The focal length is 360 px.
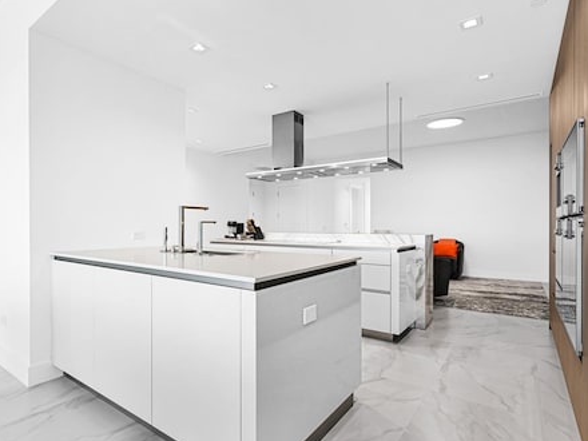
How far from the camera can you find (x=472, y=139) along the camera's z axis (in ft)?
25.7

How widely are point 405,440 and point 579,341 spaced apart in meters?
0.95

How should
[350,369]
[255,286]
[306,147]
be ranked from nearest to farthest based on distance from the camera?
[255,286]
[350,369]
[306,147]

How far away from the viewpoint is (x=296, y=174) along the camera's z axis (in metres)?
4.78

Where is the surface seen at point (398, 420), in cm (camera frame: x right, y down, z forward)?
(56, 111, 207)

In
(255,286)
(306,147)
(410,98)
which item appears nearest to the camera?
(255,286)

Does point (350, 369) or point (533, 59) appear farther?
point (533, 59)

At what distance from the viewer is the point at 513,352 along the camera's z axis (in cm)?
333

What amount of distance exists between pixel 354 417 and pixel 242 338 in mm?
1107

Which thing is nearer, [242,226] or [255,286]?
[255,286]

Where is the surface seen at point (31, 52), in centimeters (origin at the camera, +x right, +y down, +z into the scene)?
(-184, -118, 230)

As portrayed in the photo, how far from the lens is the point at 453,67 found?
357 centimetres

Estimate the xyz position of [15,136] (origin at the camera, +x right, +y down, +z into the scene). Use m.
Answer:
(-2.07, -0.62, 2.40)

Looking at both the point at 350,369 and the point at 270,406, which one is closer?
the point at 270,406

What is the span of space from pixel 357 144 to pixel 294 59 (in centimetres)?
441

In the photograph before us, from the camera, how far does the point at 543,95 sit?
4.41m

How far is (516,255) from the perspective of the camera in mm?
7618

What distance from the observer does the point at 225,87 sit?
3.76 metres

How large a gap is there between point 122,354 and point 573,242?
2.35m

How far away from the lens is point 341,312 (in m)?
1.98

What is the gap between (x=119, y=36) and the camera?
8.26 ft

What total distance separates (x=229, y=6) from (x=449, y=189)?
684cm

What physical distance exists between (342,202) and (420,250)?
5481 millimetres
